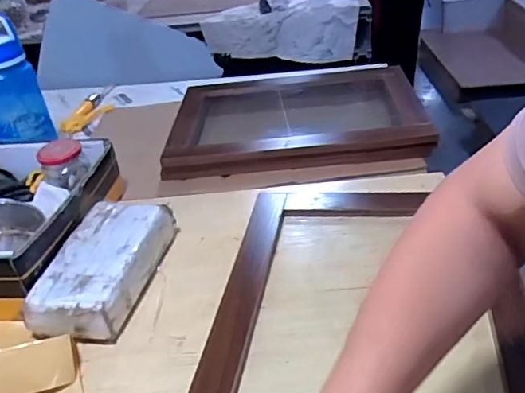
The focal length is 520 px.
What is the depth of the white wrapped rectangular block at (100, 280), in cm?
66.6
